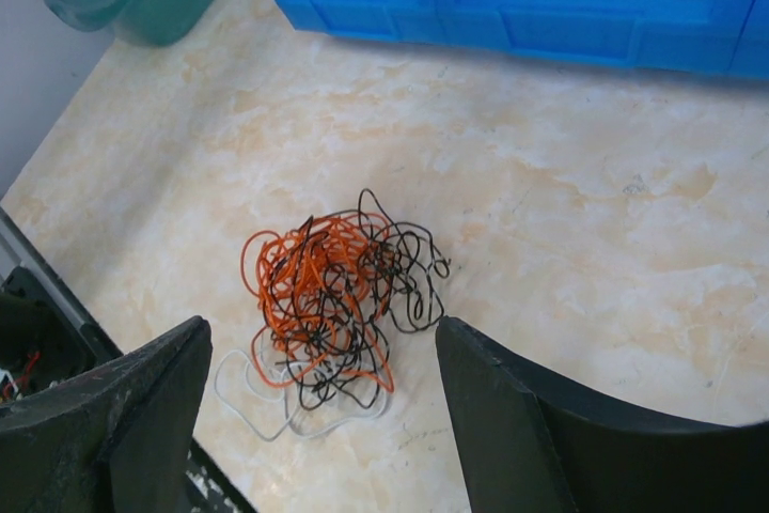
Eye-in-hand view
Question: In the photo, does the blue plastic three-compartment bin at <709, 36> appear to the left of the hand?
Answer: No.

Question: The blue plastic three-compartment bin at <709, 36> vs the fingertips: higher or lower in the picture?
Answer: Higher.

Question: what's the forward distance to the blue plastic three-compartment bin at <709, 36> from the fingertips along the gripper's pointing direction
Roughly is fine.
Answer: Around 13 cm.

